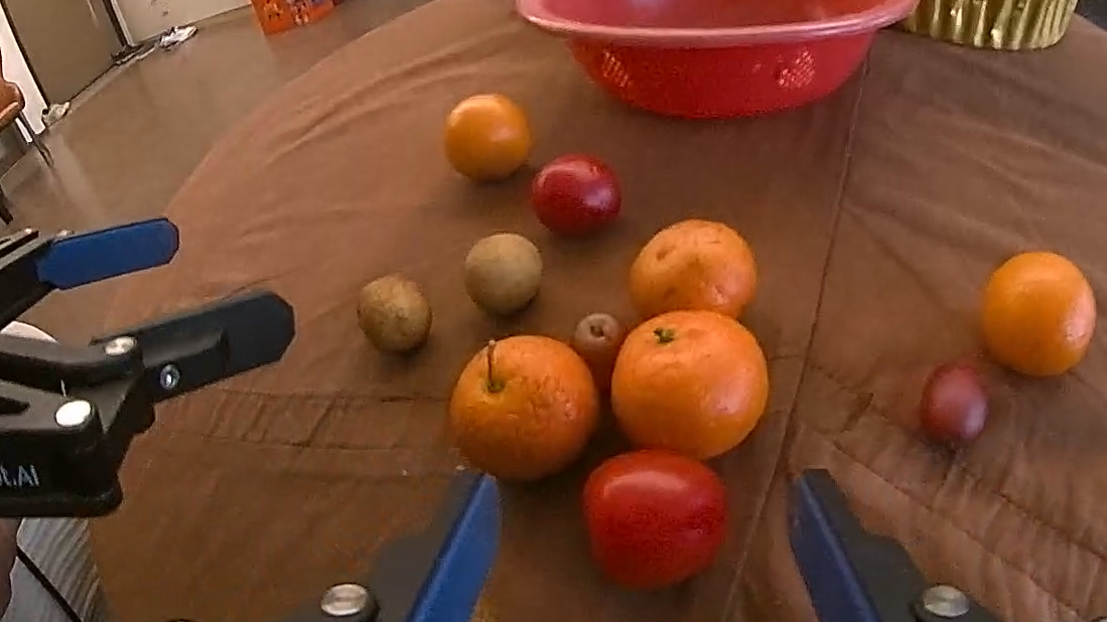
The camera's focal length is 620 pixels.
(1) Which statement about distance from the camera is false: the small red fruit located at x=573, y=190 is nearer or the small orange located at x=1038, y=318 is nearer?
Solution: The small red fruit is nearer
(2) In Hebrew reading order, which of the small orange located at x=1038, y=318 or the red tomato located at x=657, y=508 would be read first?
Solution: The small orange
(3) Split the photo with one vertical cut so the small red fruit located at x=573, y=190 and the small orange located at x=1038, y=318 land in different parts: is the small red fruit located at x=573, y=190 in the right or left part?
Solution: Left
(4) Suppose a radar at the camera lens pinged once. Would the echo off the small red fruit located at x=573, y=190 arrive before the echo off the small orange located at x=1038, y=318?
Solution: No
